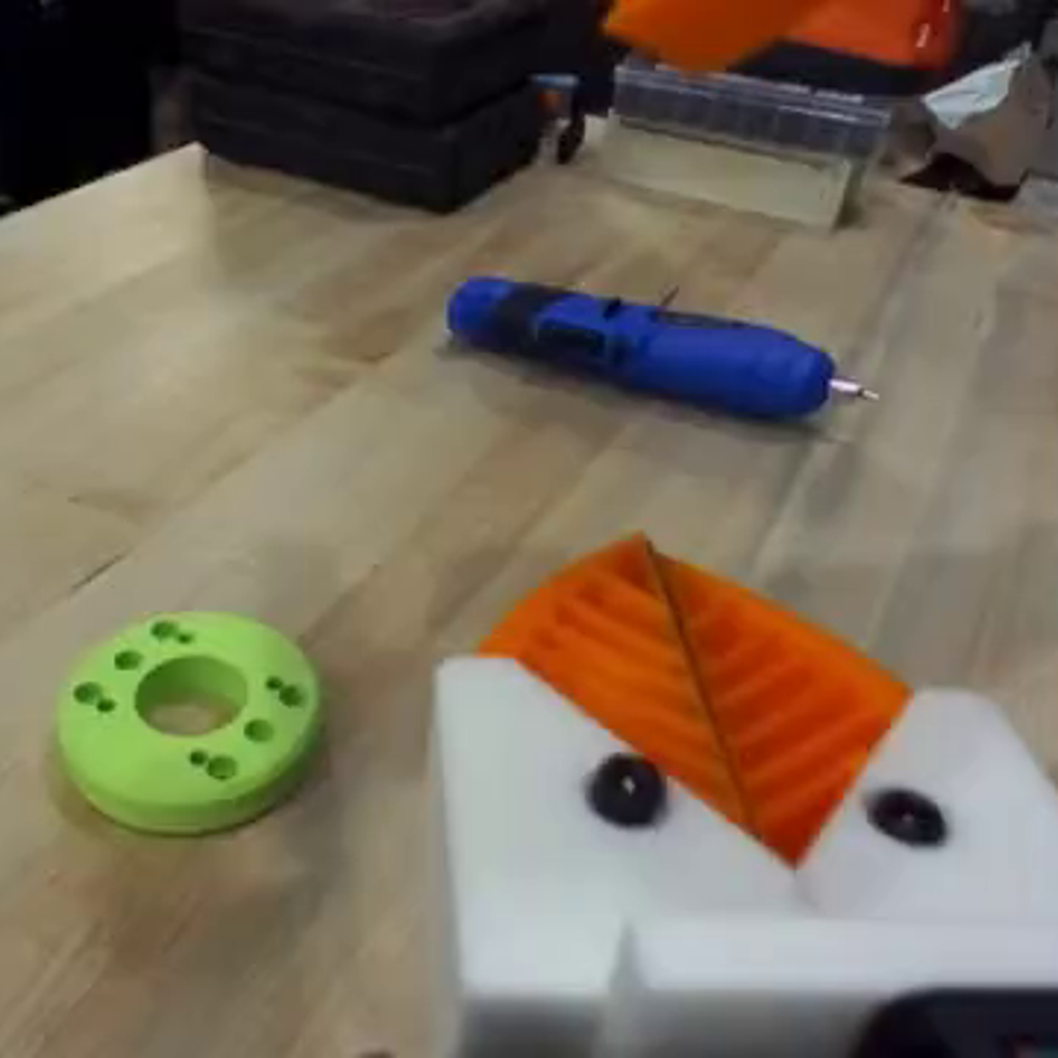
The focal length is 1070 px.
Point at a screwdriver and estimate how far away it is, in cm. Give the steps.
Location: (727, 365)
Endpoints: (448, 303), (875, 398)
Apparent size = sqrt((875 - 448)^2 + (398 - 303)^2) = 437 px
Physical size ≈ 23.6 cm
Depth = focal length * physical size / apparent size = 1070 * 23.6 / 437 = 57.8 cm
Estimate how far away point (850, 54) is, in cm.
76.4
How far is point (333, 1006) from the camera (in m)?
0.303
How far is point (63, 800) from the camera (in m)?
0.353
